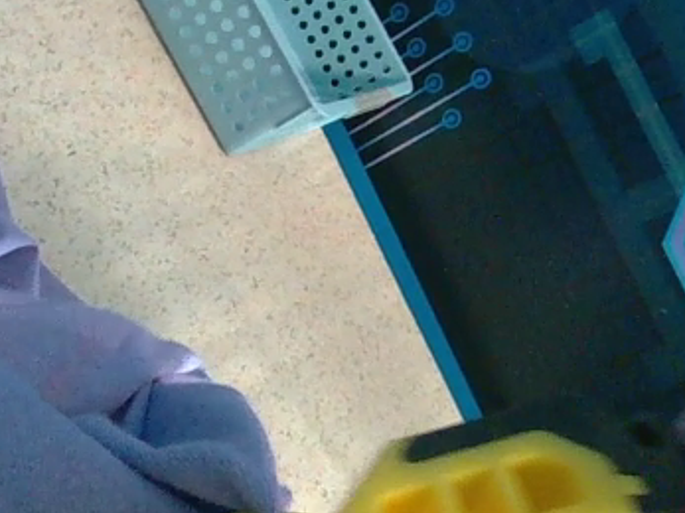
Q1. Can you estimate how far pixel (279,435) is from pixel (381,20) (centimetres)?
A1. About 42.5 centimeters

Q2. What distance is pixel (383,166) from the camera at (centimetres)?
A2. About 74.8 centimeters

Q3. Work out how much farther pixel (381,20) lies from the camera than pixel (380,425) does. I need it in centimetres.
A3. About 15.9 centimeters

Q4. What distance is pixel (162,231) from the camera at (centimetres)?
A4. About 45.6 centimeters

